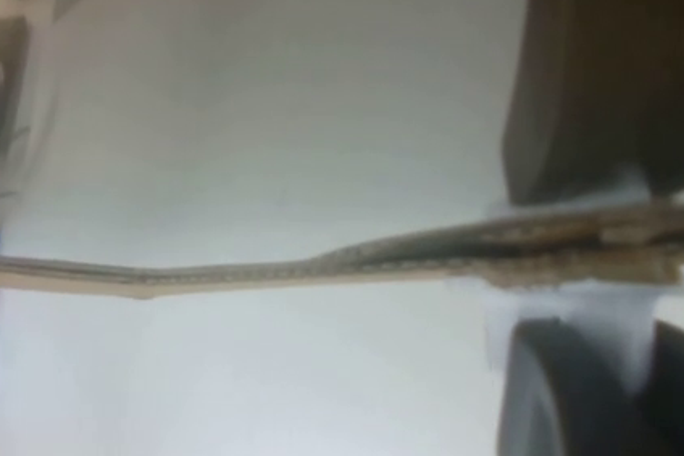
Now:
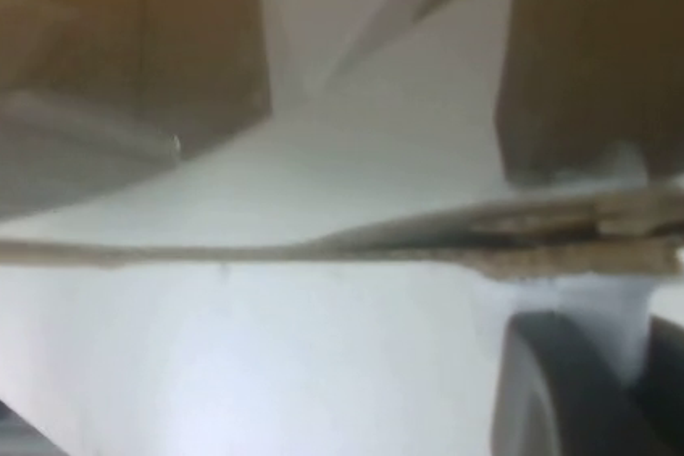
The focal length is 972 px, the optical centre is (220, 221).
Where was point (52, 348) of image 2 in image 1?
out of view
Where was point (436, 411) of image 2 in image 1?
out of view
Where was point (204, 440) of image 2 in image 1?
out of view
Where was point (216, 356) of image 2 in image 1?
out of view
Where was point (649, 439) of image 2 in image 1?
on the gripper
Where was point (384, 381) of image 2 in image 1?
out of view
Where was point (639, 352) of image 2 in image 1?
on the gripper
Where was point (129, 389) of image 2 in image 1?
out of view
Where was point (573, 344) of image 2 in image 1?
on the gripper
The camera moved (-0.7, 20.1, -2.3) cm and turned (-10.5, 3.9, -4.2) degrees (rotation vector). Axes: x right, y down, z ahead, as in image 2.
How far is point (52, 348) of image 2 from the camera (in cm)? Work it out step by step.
Same point in image 1: out of view, so can't triangulate
Estimated depth ≈ 59.2 cm
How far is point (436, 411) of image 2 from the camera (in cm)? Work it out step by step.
Same point in image 1: out of view, so can't triangulate
Estimated depth ≈ 34.1 cm
